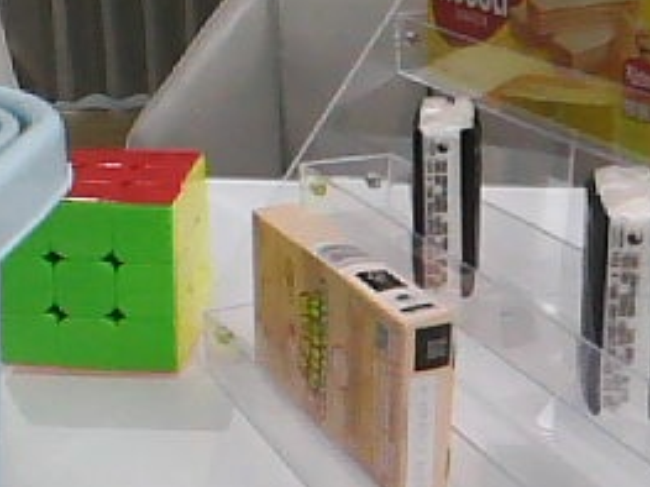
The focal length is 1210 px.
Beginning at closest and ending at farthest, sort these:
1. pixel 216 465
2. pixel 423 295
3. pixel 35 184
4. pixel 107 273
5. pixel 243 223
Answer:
pixel 35 184
pixel 423 295
pixel 216 465
pixel 107 273
pixel 243 223

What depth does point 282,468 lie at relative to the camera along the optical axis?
530 mm

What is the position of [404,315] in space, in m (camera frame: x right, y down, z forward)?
(0.030, 0.028, 0.465)

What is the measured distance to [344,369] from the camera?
1.682 feet

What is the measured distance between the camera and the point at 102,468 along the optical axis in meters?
0.53

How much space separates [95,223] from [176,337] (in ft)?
0.23

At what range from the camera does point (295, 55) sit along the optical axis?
1.06 m

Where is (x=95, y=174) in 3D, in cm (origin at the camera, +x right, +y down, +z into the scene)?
(-11.4, -3.4, 61.4)

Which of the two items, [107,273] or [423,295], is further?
[107,273]

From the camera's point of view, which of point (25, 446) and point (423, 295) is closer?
point (423, 295)

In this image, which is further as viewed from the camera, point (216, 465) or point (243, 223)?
point (243, 223)

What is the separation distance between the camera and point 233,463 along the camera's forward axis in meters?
0.53

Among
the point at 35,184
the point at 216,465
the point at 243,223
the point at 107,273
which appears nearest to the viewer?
the point at 35,184

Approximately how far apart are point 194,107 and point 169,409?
482mm

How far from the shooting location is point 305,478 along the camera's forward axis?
0.52 meters

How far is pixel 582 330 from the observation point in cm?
42.5

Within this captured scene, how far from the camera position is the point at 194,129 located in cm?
102.4

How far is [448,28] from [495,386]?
0.18 m

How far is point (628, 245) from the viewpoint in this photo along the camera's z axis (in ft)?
1.28

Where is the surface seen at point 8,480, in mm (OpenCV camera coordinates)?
(-134, 101, 522)

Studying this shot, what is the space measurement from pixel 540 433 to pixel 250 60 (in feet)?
1.89

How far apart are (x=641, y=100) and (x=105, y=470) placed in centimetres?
27.3

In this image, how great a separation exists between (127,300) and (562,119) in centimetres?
23.3
